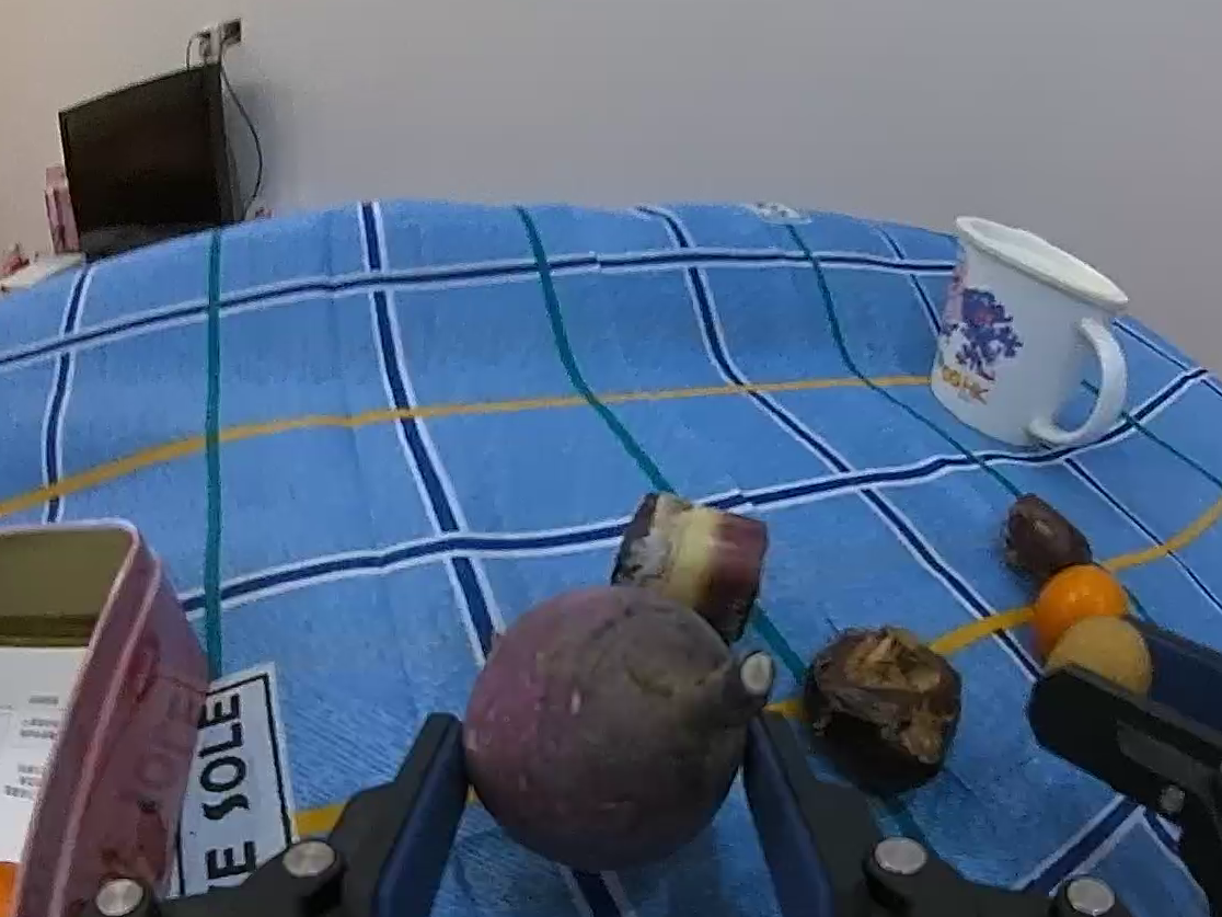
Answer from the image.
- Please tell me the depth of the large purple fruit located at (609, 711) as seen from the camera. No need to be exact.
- Roughly 10 cm
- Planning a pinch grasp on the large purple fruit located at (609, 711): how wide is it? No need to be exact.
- Roughly 4 cm
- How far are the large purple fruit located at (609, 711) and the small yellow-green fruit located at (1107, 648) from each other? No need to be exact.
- Roughly 11 cm
